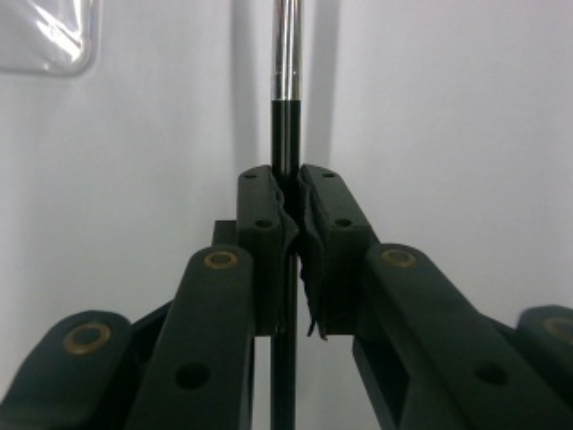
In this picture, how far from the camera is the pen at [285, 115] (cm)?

9.9 cm

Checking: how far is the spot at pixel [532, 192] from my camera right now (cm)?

14.1 cm

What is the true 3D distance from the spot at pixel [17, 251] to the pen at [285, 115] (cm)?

10.3 cm

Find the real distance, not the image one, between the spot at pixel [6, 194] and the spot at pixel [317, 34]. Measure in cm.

11.8 cm

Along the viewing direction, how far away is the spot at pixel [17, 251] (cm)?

12.6 cm

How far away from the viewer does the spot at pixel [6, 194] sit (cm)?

12.4 cm

